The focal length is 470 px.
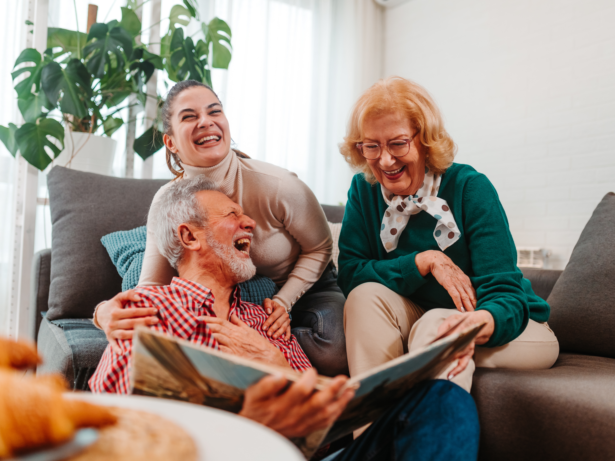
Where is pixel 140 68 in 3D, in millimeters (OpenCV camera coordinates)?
(-840, -818, 2408)

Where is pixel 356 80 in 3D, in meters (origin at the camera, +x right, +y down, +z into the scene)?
(0.41, -1.24, 3.89)

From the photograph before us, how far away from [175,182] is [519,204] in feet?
7.86

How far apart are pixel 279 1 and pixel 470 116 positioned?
1.65 m

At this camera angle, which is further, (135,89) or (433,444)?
(135,89)

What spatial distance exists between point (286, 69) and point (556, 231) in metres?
2.21

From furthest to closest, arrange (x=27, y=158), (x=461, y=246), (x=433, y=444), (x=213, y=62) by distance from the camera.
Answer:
(x=213, y=62)
(x=27, y=158)
(x=461, y=246)
(x=433, y=444)

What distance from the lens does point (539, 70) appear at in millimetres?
2943

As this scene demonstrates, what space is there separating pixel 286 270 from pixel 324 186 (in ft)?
7.23

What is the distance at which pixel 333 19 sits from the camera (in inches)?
153

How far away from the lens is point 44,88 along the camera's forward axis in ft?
6.92

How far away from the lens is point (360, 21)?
3912 mm

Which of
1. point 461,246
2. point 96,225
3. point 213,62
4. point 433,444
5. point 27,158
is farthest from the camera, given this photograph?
point 213,62

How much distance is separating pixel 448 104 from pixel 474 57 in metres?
0.36

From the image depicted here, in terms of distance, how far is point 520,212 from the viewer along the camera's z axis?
2996 mm

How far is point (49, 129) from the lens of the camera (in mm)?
2123

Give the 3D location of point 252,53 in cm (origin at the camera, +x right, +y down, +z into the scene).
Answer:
(-40, -129, 344)

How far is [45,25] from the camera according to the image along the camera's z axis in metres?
2.37

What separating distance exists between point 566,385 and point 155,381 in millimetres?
889

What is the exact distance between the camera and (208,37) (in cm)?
261

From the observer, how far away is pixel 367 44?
3.97 m

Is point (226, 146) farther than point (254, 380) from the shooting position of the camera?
Yes

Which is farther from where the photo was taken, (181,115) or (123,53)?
(123,53)
